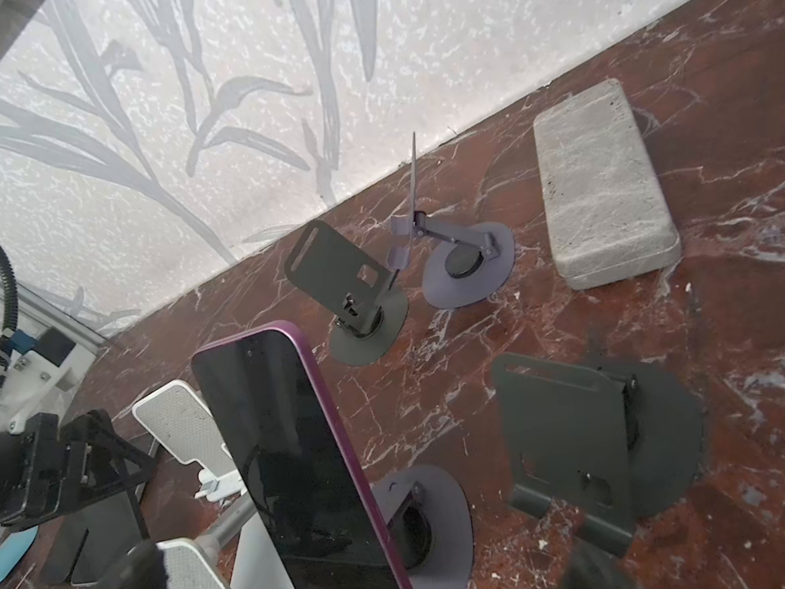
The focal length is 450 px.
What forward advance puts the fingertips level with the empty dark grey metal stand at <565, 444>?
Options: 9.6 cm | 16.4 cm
9.6 cm
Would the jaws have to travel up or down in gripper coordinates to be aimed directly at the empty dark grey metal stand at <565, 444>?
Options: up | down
down
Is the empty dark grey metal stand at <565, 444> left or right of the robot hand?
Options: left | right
right
